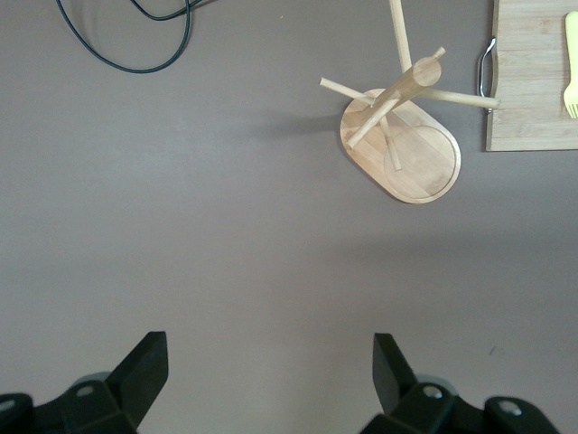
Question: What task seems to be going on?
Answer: Possibly tidying or handling kitchen items

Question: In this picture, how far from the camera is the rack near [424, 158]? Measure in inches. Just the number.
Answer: 22.8

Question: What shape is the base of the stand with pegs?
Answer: An elongated oval with rounded ends

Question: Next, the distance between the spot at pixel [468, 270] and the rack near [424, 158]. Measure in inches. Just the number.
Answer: 8.4

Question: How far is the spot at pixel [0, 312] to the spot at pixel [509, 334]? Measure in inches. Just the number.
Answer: 36.8

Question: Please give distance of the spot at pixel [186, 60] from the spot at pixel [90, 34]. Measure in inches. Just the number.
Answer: 6.4

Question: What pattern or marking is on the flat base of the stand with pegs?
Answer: It has a circular outline marked near one end.

